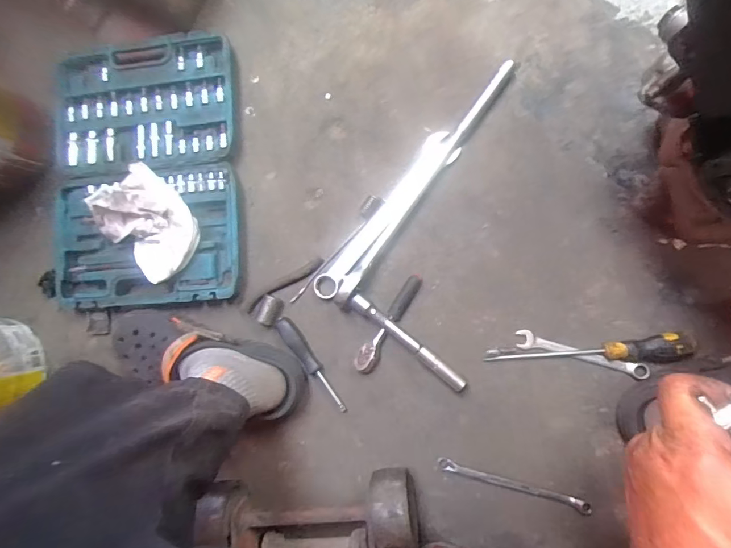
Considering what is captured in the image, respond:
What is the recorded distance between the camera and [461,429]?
57.5cm

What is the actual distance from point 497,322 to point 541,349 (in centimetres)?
6.6

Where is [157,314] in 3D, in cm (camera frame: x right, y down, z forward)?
(-30.2, 5.9, 62.6)

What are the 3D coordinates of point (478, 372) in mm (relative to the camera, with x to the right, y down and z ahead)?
(152, 132, 579)

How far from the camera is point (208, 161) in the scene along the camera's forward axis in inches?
25.08

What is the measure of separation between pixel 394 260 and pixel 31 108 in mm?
657

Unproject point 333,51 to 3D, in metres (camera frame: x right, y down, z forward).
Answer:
(-0.048, -0.337, 0.654)

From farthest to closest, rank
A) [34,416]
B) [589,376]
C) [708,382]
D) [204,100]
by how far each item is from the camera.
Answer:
[204,100] → [589,376] → [34,416] → [708,382]

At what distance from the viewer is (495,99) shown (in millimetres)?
604

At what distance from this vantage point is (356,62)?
0.644 m

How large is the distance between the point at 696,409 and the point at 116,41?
85.3 centimetres

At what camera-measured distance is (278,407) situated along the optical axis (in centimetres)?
54.1

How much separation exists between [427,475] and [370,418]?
0.105 meters

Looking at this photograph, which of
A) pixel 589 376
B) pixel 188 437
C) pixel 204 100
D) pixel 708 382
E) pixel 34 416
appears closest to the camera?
pixel 708 382

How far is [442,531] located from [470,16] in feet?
2.367

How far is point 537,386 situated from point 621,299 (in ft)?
0.519

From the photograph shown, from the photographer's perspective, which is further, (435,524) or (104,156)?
(104,156)

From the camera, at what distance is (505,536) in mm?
569

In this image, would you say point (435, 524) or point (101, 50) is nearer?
point (435, 524)

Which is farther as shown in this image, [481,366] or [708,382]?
[481,366]

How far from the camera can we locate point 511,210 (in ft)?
1.944

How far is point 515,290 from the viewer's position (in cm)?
58.9

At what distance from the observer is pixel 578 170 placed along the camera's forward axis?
58.5 cm
